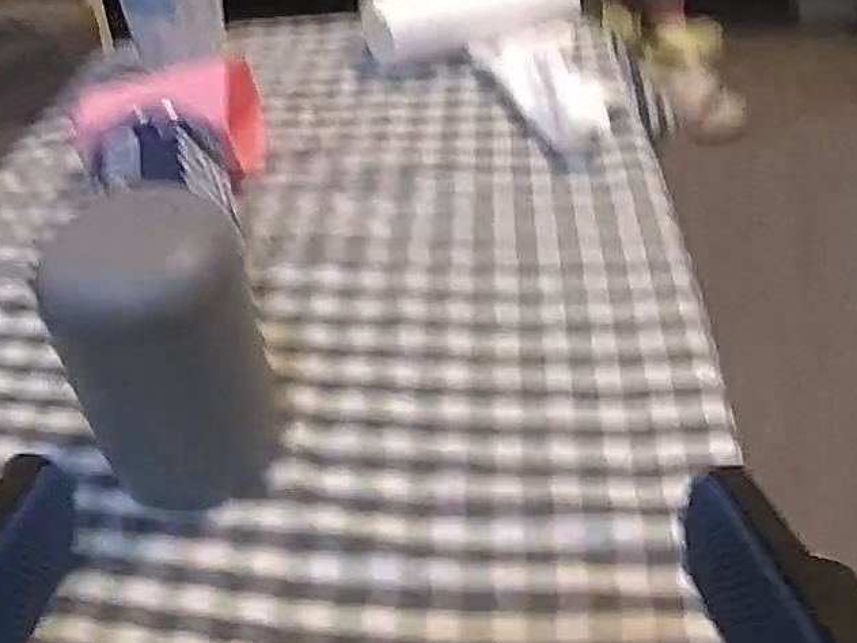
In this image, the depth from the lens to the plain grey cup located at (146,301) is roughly 239 millimetres.
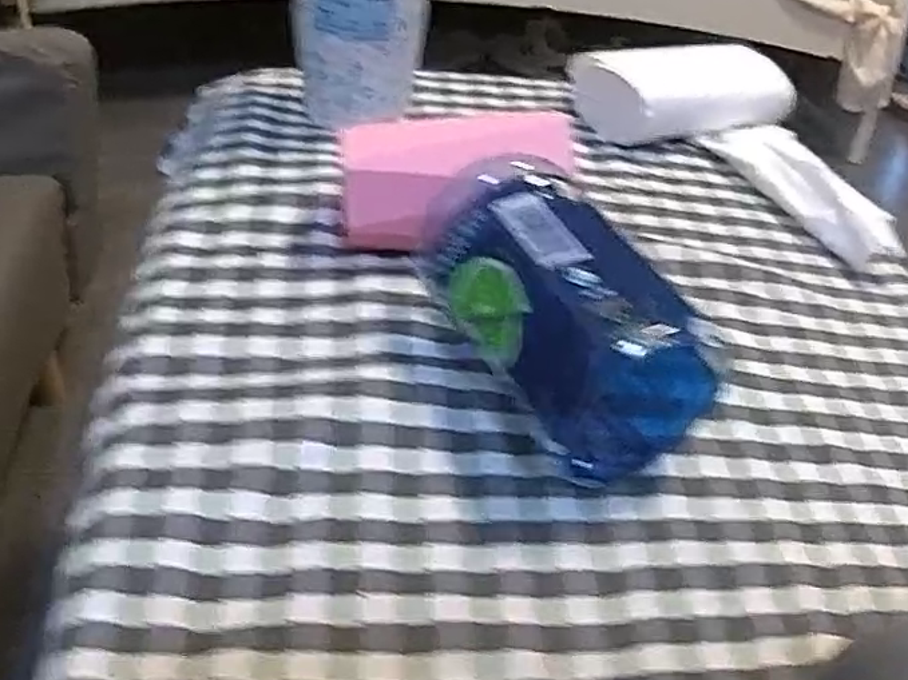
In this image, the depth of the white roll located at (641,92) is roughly 413 millimetres.
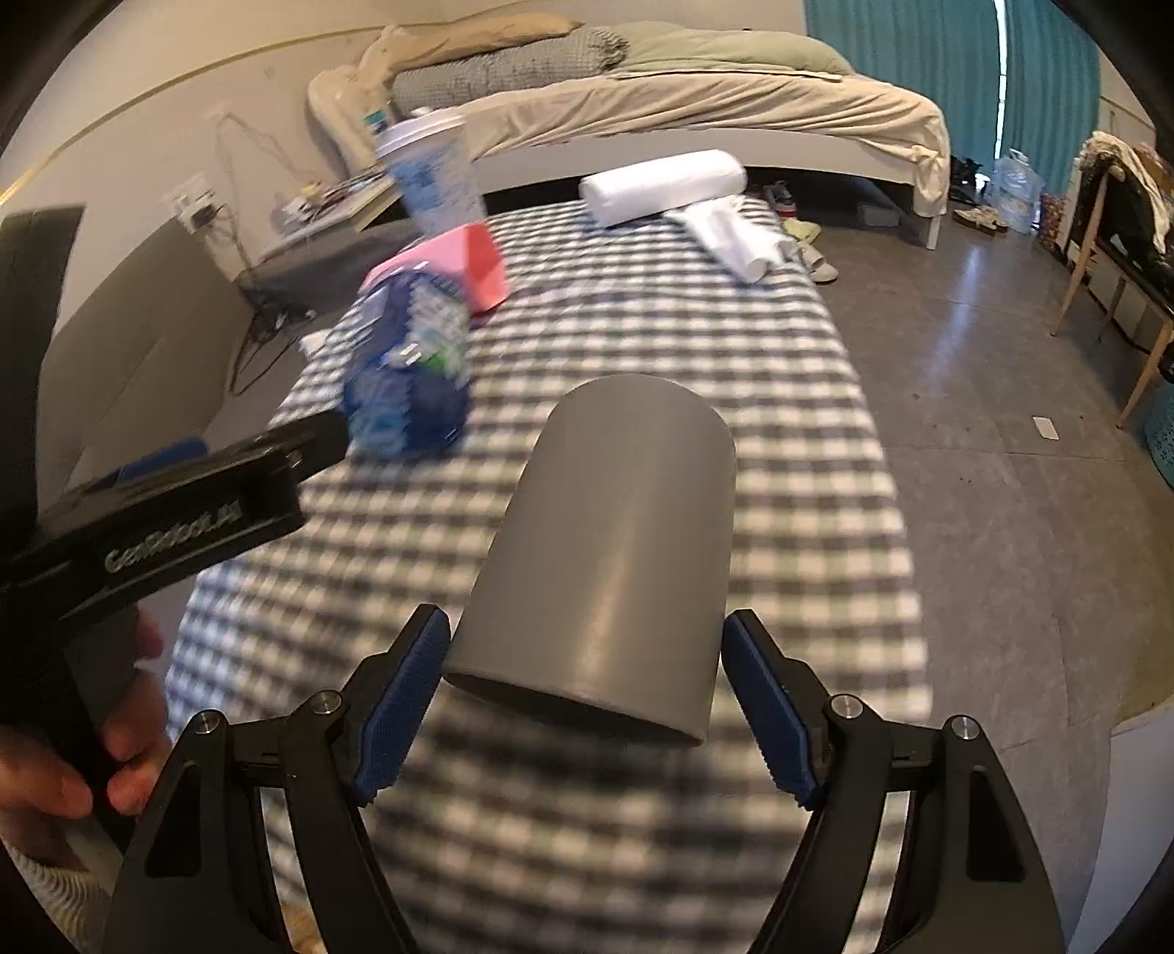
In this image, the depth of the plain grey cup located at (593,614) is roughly 92 millimetres.
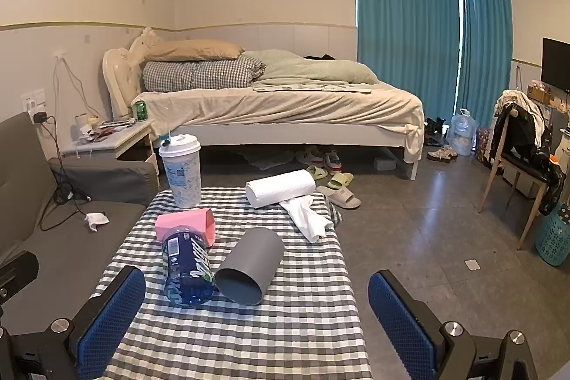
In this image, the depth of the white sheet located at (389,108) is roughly 1524 millimetres.
